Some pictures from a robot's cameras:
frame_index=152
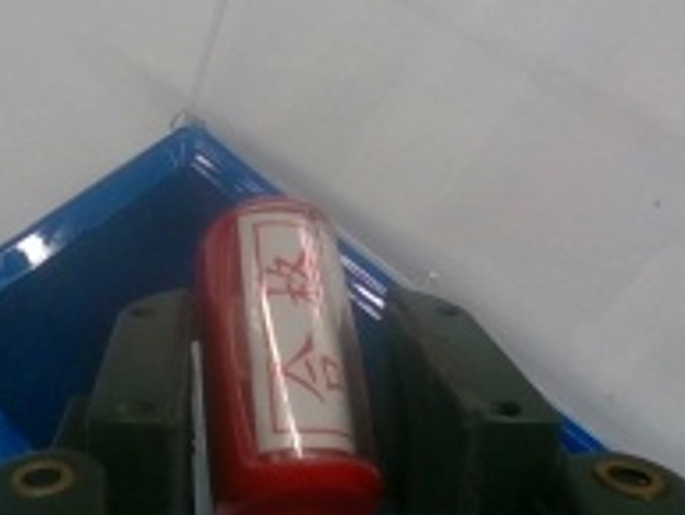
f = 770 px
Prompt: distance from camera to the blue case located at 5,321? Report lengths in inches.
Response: 5.6 inches

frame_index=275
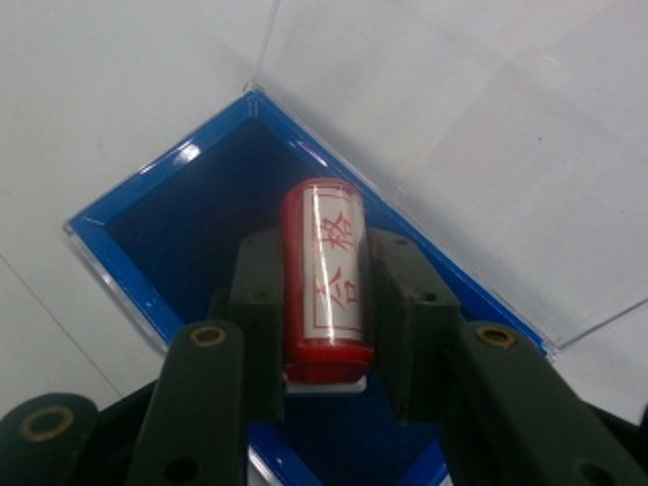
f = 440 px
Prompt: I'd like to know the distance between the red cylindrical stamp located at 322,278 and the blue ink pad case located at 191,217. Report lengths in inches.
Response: 2.7 inches

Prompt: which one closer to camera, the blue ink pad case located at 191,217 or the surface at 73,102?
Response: The blue ink pad case located at 191,217

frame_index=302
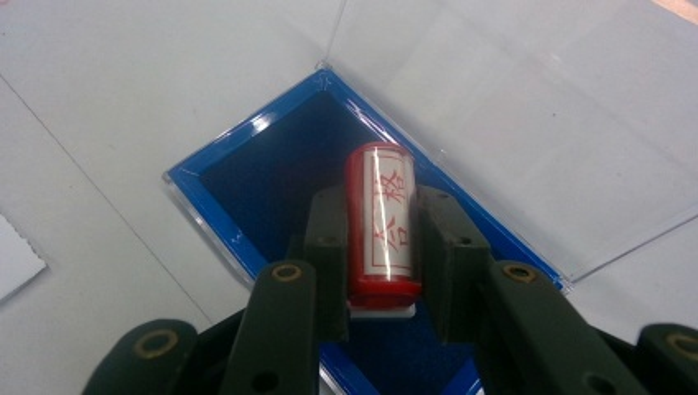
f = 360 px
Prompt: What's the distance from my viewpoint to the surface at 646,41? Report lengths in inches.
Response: 8.0 inches

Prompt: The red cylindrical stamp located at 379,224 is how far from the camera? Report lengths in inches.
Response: 3.6 inches

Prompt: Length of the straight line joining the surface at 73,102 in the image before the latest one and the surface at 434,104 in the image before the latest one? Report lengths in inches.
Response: 5.9 inches

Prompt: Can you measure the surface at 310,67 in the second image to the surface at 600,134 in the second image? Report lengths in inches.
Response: 4.8 inches

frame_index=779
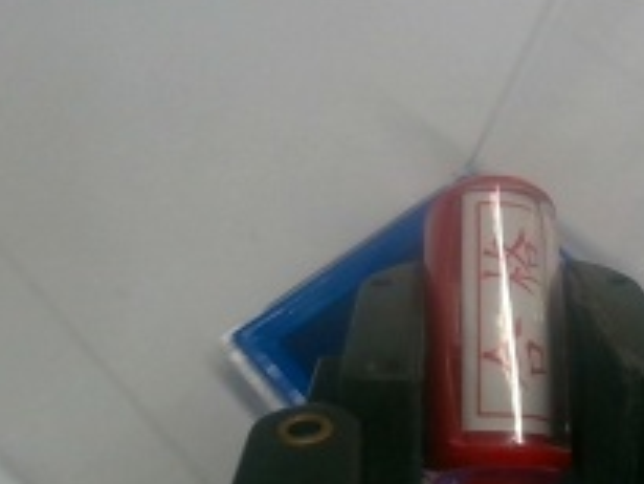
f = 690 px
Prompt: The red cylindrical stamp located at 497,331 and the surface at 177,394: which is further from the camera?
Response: The surface at 177,394

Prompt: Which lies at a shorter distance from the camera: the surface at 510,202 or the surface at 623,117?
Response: The surface at 510,202

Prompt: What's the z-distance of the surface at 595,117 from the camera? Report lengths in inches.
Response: 9.0 inches

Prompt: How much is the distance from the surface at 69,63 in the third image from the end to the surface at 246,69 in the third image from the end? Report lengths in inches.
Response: 3.0 inches

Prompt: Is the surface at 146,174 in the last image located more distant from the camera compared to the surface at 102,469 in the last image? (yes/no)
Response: Yes

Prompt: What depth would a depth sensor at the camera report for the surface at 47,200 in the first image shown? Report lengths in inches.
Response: 7.1 inches

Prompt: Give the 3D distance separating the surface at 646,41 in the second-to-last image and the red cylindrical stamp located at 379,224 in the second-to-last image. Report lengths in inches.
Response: 8.6 inches

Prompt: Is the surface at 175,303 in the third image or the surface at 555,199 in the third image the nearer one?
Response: The surface at 175,303 in the third image

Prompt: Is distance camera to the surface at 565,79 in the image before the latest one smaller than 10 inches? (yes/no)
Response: Yes

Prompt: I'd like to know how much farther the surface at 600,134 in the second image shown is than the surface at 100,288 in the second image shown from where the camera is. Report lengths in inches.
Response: 1.7 inches

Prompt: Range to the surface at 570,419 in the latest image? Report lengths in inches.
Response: 3.3 inches

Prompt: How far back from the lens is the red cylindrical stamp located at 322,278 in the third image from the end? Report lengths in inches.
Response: 3.6 inches

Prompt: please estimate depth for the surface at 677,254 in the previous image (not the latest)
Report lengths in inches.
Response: 6.0 inches

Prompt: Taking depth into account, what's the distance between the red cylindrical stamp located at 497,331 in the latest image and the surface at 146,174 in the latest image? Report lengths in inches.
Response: 6.2 inches

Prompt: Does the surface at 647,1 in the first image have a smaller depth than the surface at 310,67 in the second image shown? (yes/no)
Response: No

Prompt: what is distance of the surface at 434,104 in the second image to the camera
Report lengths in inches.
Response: 7.4 inches

